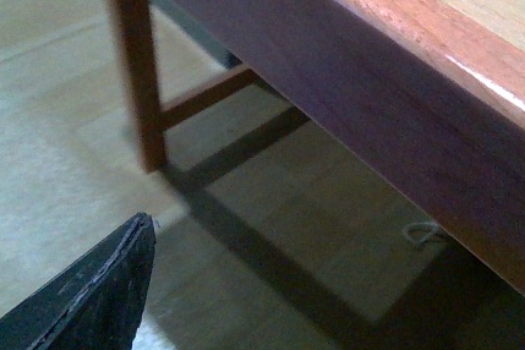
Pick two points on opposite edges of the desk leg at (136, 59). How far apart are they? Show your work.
Physical size ≈ 4.9 cm
Edges: (120, 62), (154, 56)
Apparent size = √((154 - 120)² + (62 - 56)²) = 35 px
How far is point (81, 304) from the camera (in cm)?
7.2
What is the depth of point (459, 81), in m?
0.10
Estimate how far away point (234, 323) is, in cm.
75.7
